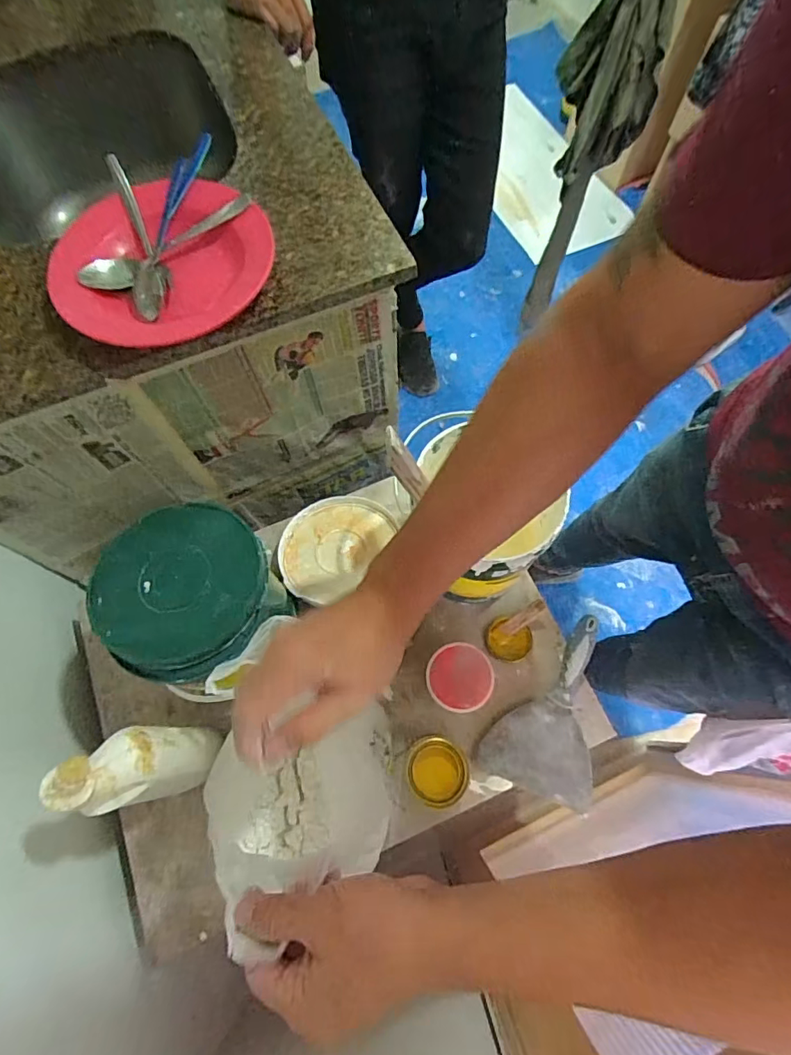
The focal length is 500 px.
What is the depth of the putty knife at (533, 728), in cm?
64.8
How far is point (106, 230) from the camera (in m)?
0.498
